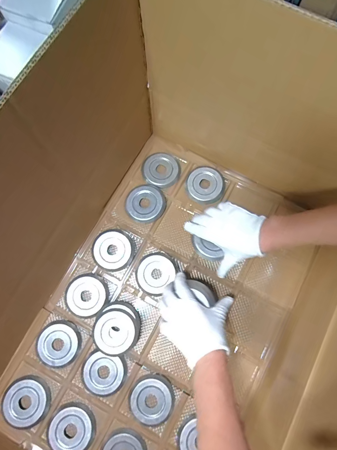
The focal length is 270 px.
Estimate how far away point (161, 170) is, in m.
0.594
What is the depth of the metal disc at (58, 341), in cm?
51.8
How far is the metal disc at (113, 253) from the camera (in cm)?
55.1
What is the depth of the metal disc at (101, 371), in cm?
50.5
